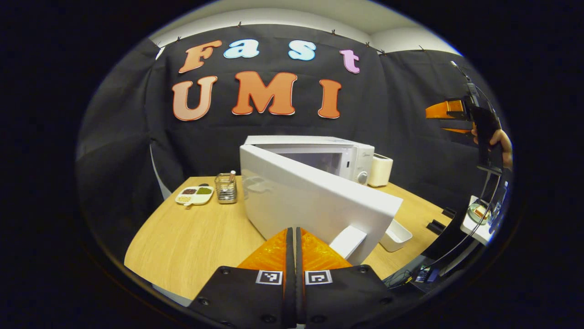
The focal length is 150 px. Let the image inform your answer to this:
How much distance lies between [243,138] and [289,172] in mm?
702

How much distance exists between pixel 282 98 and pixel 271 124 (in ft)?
0.653

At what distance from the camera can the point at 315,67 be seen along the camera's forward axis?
29.62 inches

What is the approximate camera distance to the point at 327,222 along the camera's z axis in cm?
14.3

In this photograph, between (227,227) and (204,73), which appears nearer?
(227,227)

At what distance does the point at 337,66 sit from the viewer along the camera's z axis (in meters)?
0.782

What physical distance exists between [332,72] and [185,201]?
3.932 ft

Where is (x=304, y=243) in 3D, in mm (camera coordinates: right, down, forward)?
(12, 78, 114)

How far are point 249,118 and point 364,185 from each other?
0.703m

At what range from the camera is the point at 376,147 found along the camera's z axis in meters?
1.032

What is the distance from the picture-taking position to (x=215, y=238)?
32.1cm

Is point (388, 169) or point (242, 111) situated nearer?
point (388, 169)

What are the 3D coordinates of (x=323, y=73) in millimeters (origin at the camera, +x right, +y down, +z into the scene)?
(217, -712, 779)

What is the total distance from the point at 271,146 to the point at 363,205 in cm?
30.0

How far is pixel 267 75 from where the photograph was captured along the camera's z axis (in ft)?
2.316

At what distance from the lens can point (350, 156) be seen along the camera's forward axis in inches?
17.60

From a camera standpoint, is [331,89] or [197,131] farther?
[331,89]

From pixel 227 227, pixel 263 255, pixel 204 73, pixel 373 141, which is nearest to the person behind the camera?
pixel 263 255

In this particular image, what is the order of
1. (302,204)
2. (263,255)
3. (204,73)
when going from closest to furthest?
(263,255) < (302,204) < (204,73)

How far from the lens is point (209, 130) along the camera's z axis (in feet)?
2.428

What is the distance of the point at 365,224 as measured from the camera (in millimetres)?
110

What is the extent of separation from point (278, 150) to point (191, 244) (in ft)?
1.265

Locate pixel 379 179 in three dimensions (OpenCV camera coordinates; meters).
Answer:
(0.440, 0.072, 0.631)
